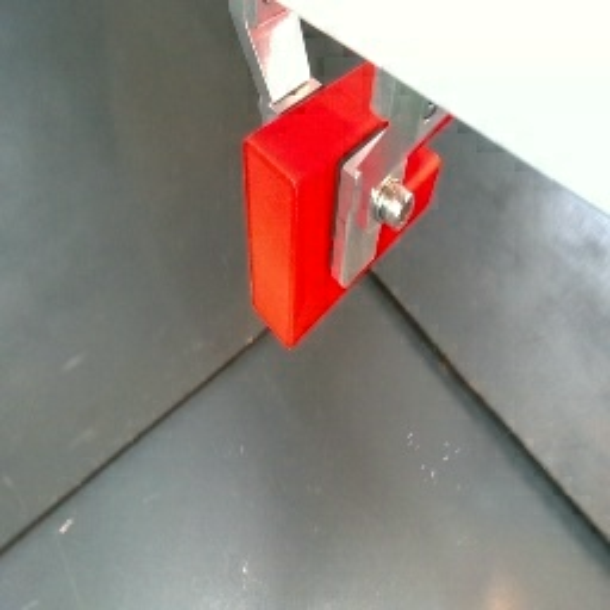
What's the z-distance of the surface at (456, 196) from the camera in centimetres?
27.0
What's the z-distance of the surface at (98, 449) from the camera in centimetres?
22.4
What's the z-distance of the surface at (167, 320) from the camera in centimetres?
23.7
